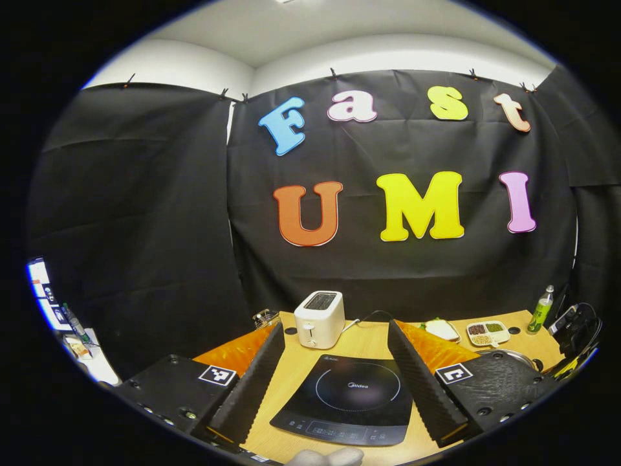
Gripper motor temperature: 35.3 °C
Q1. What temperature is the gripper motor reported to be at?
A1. 35.3 °C

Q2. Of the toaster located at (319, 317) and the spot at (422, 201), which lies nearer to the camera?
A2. The toaster located at (319, 317).

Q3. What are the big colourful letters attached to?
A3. The letters are on a black cloth hanging behind the table.

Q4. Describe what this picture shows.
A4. A two-jawed gripper reaches over a wooden table holding kitchen items, in front of a dark backdrop decorated with colourful letters.

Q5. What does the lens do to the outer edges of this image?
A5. The wide fisheye lens curves the scene and leaves the corners dark.

